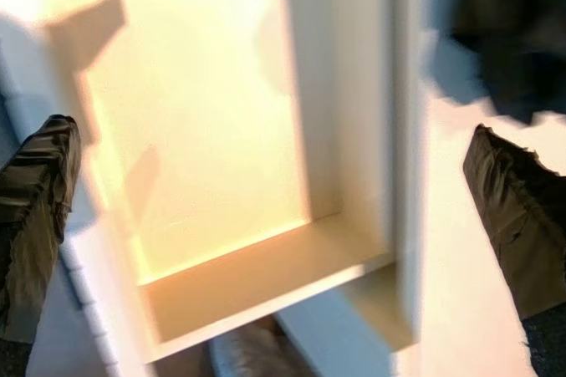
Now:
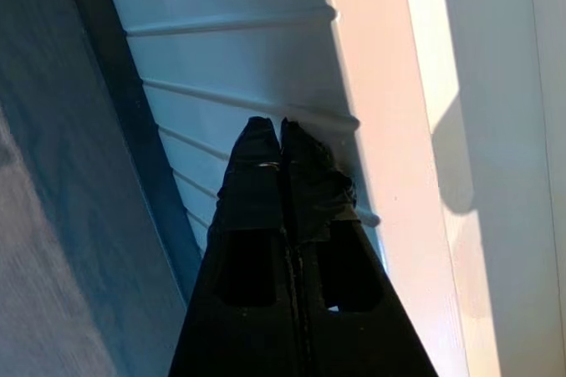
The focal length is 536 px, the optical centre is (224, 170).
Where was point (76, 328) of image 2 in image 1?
out of view
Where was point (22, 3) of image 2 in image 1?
out of view
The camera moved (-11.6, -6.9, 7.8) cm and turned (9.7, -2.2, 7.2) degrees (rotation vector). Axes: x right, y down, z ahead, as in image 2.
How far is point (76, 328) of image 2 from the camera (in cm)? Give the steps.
In image 1: out of view, so can't triangulate
Depth by eye ≈ 52.6 cm
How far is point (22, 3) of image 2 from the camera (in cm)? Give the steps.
In image 1: out of view, so can't triangulate
Depth by eye ≈ 45.2 cm
